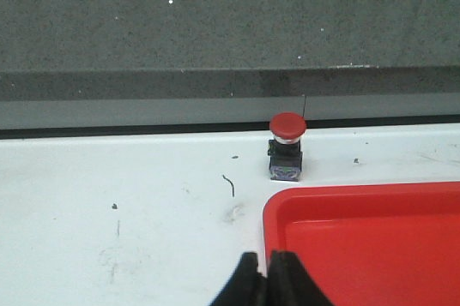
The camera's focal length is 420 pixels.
> If I flick the red tray at (433, 266) sideways toward whichever left-or-right border of the image is farthest, does it go left or right? Answer in JSON.
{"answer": "left"}
> For a person standing where the camera is and facing the same way, which hand, right or left, is nearer to the red tray at (433, 266)? Answer in JSON.
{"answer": "right"}
